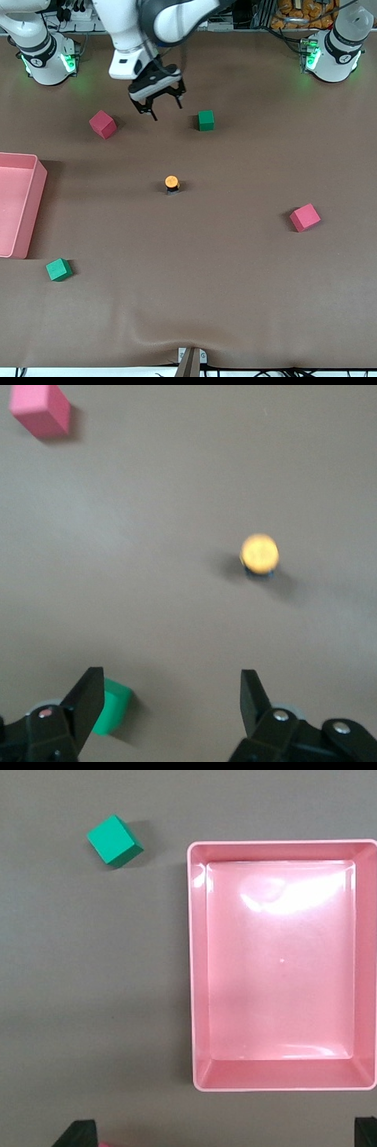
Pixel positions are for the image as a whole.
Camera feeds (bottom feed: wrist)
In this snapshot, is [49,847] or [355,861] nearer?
[355,861]

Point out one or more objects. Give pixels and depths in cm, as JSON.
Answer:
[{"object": "pink bin", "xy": [285, 844], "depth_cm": 54.6}]

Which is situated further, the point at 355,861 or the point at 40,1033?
the point at 40,1033

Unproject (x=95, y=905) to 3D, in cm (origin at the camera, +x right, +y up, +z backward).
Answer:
(-13.5, 7.8, -67.8)

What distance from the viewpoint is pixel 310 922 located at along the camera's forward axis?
622 mm

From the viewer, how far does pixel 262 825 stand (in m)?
0.62

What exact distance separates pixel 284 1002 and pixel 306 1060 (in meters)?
0.10

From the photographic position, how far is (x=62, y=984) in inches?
27.46

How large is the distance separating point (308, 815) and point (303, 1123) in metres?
0.46

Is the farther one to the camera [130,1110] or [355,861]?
[130,1110]

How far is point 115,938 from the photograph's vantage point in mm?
677

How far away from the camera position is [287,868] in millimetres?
621

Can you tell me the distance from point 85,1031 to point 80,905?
191 mm

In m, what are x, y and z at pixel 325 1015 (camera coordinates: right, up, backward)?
(0.205, -0.085, -0.631)

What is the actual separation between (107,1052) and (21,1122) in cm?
18.3

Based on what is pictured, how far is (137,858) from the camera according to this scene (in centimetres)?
66.0

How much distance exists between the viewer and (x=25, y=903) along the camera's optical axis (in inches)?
27.39

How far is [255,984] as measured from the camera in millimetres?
645
